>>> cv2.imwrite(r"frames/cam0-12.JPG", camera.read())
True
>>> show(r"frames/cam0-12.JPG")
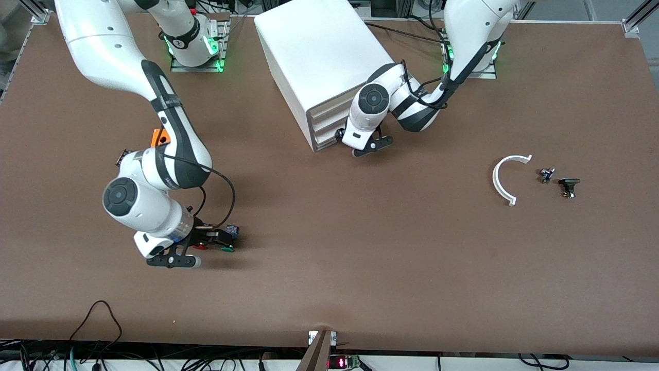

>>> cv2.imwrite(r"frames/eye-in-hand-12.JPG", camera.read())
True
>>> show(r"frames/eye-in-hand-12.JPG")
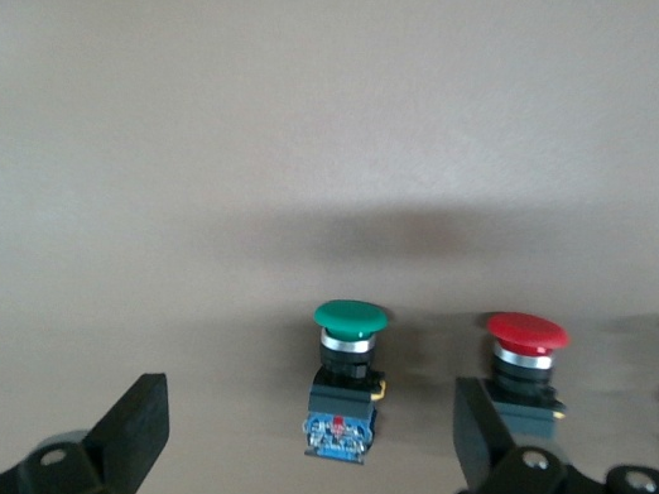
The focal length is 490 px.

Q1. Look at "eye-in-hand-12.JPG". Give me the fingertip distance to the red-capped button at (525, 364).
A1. approximately 12.2 centimeters

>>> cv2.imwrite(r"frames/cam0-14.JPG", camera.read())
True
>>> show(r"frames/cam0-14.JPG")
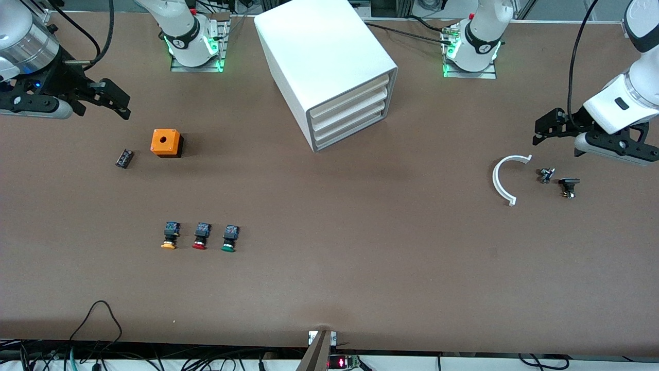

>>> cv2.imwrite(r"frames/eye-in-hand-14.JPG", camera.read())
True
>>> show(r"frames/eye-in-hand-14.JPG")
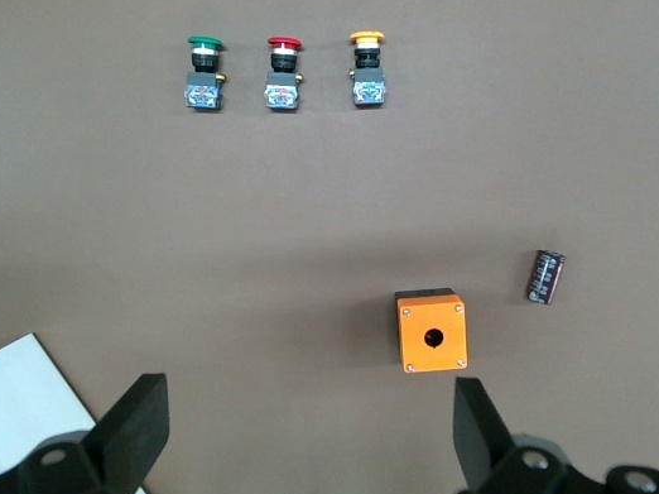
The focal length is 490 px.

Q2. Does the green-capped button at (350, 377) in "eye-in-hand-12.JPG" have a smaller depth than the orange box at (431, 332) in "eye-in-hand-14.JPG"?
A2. yes

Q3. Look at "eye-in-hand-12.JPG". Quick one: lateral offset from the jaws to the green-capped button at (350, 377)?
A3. right by 1.3 centimeters

